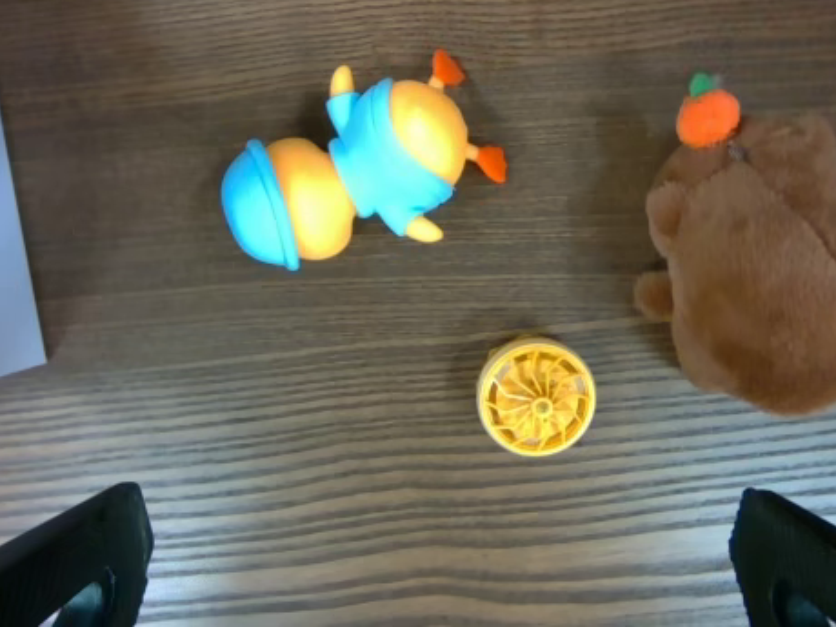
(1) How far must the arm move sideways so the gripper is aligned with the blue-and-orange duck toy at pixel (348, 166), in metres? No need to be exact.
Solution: left by 0.04 m
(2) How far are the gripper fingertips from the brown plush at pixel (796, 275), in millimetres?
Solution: 152 mm
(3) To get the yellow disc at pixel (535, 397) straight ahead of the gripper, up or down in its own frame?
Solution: down
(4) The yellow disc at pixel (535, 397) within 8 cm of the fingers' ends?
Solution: no
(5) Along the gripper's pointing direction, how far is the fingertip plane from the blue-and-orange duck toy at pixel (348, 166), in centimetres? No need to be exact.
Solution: 16 cm
